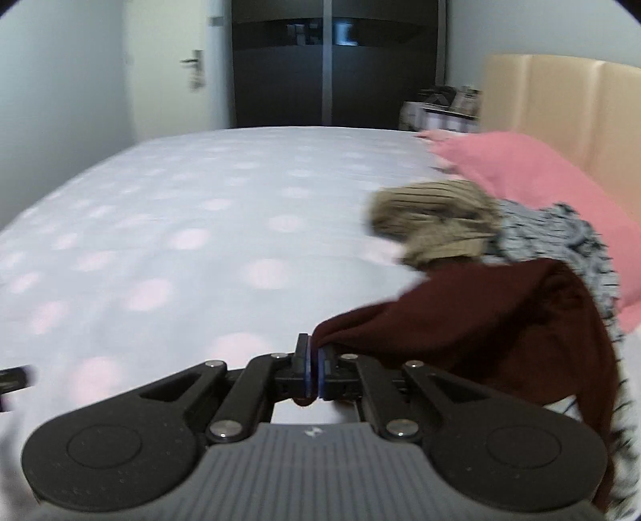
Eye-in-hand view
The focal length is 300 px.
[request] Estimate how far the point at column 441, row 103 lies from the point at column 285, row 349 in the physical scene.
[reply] 1.84 metres
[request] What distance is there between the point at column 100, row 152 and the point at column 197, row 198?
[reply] 2.07 metres
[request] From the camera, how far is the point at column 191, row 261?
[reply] 0.44 metres
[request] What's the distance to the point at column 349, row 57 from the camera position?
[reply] 1.86 metres
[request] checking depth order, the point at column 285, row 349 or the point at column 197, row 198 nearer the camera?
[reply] The point at column 285, row 349
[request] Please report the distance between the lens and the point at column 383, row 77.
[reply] 1.93 metres
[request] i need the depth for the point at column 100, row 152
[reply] 1.85 metres
